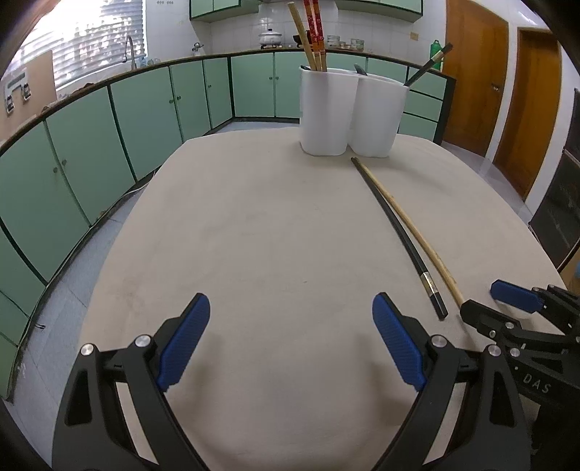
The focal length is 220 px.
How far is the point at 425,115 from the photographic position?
1.520m

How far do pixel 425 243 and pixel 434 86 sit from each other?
205.9 cm

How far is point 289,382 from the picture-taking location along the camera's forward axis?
10.7 centimetres

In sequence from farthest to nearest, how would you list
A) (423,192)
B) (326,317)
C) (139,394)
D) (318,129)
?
(318,129) → (423,192) → (326,317) → (139,394)

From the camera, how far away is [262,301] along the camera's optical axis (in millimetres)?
145

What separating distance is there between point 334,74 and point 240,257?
22.6 cm

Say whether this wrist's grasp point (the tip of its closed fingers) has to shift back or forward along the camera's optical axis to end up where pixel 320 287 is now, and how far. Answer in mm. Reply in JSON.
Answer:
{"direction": "forward", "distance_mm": 22}

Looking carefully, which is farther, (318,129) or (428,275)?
(318,129)

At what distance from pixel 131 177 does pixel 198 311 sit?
143.7 centimetres

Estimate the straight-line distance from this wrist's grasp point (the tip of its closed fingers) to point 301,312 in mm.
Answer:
18

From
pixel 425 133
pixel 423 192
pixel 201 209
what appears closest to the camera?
pixel 201 209

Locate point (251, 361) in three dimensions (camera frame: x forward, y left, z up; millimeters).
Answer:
(115, 24, -73)

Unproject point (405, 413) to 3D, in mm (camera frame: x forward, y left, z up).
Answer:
(87, -66, -103)

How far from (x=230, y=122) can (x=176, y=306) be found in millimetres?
2366

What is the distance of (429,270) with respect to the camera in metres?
0.159

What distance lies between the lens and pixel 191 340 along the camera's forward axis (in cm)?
8.6

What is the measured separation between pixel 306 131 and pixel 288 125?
6.163ft

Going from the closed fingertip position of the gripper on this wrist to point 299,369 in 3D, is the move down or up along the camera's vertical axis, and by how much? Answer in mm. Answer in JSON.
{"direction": "down", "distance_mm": 42}

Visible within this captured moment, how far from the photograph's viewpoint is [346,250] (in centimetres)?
17.6

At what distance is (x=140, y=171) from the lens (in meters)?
1.148

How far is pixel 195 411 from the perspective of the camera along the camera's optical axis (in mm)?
90

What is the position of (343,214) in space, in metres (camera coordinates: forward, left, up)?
(0.207, -0.049, 0.022)

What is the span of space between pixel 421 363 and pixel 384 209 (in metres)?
0.175

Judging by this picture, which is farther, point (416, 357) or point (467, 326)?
point (467, 326)

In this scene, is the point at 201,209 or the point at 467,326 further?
the point at 201,209

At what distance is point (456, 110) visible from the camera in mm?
1705

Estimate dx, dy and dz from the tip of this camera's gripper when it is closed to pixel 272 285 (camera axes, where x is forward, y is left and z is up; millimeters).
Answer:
(23, 13, 1)
